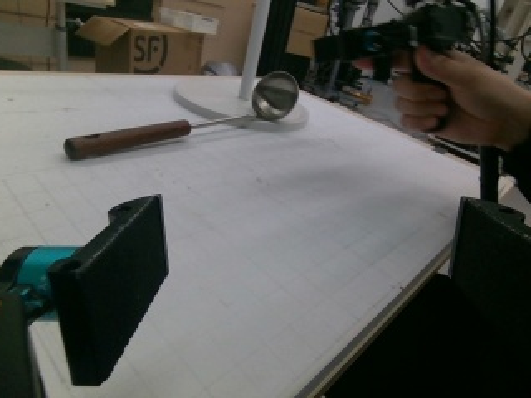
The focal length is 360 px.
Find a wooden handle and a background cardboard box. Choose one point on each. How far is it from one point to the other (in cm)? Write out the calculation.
Wooden handle: pixel (92, 145), depth ≈ 30.9 cm
Background cardboard box: pixel (140, 47), depth ≈ 174.5 cm
Gap in the image plane ≈ 85.2 cm
Depth gap = 174.5 - 30.9 = 143.6 cm
Straight-line distance = √(gap in the image plane² + depth gap²) = √(85.2² + 143.6²) = 167.0 cm
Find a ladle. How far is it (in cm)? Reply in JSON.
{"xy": [274, 93], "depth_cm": 49.6}
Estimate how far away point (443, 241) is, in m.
0.331
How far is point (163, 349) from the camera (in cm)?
17.2
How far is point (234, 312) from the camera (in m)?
0.202
